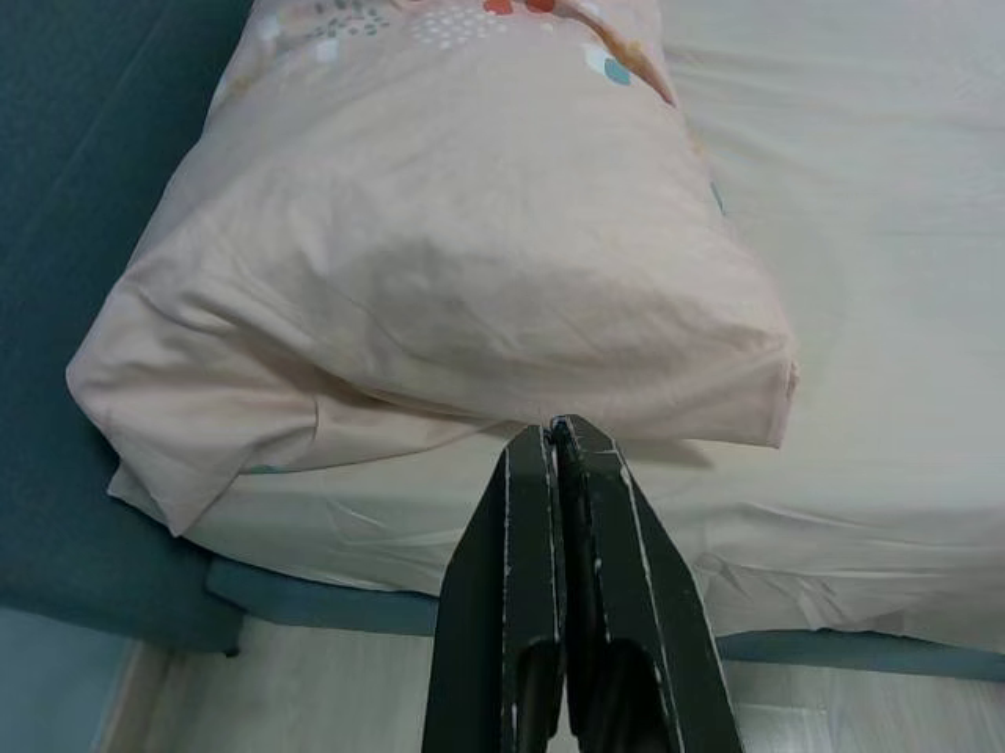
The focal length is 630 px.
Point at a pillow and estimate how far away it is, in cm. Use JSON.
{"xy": [437, 226], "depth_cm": 31.5}
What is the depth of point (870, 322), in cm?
41.6
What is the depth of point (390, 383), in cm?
36.4
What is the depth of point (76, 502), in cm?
43.9
